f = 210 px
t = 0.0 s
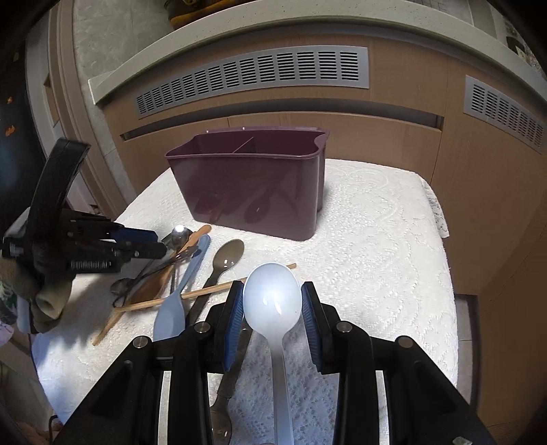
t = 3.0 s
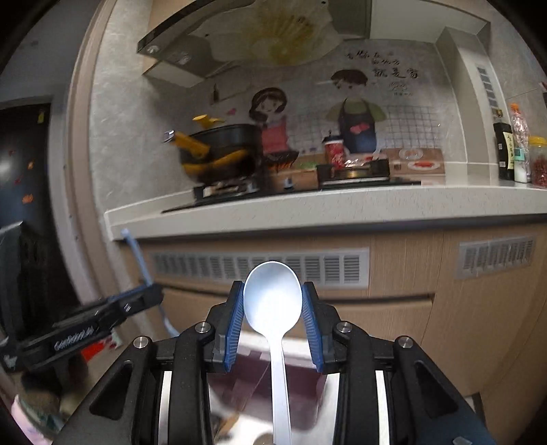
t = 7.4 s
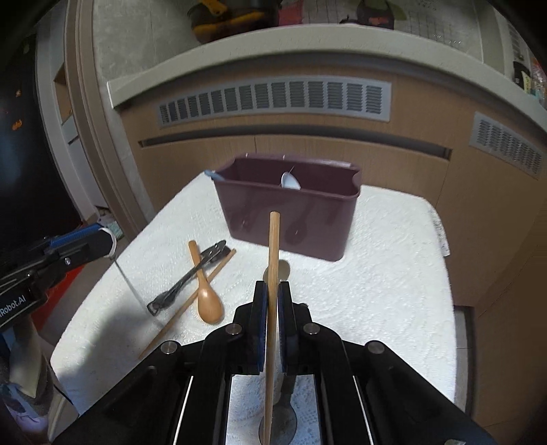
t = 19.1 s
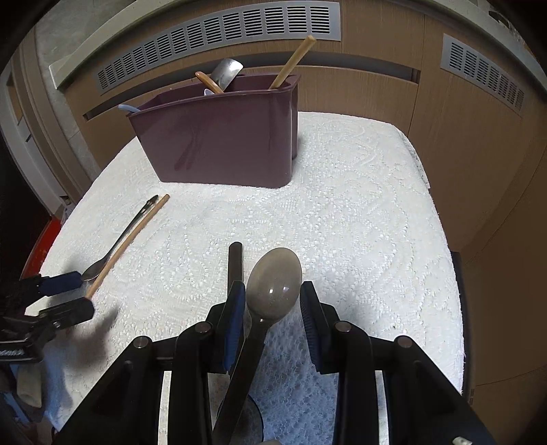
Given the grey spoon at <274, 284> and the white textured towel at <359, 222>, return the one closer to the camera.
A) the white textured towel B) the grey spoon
B

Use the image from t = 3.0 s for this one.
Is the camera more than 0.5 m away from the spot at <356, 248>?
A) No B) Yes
A

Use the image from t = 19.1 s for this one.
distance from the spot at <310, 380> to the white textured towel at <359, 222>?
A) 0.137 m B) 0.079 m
A

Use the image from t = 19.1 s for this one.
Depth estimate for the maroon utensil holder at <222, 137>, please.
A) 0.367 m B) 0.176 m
B

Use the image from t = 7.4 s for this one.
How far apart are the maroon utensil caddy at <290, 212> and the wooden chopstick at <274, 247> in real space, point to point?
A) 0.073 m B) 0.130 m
B

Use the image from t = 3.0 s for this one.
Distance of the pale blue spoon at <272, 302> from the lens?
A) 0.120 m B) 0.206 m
A

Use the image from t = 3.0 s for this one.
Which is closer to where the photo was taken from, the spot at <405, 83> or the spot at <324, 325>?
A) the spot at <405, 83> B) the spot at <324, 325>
B

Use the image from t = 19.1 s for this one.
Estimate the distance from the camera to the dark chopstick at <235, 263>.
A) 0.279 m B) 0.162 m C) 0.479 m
B

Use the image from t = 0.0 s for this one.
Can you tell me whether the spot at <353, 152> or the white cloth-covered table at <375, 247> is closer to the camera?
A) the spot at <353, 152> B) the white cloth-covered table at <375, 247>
B

